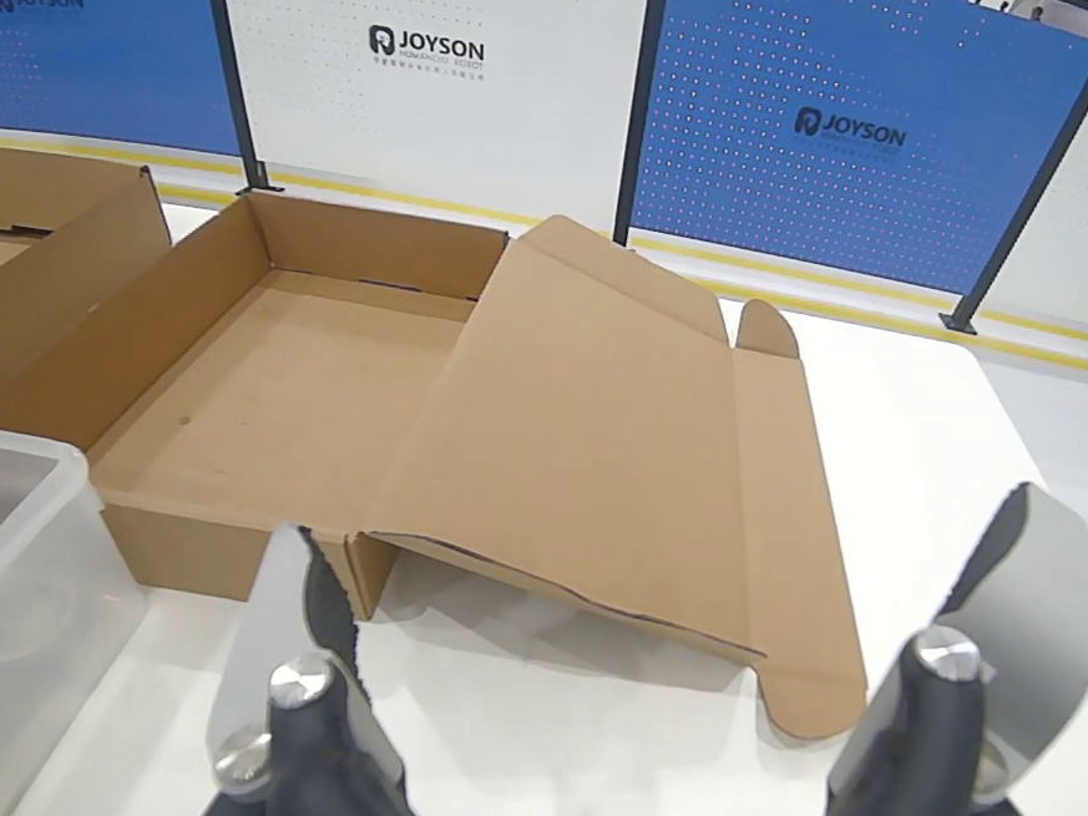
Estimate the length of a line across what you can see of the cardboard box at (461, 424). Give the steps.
Physical size ≈ 48.0 cm
Edge pixels: (68, 332), (830, 512)
Apparent size = √((830 − 68)² + (512 − 332)²) = 783 px
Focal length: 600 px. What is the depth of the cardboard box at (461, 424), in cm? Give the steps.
Depth = focal length × physical size / apparent size = 600 × 48.0 / 783 = 36.8 cm
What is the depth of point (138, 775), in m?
0.235
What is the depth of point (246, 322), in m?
0.448
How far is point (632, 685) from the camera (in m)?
0.299
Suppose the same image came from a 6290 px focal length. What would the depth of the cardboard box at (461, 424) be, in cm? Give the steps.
Depth = focal length × physical size / apparent size = 6290 × 48.0 / 783 = 385.6 cm
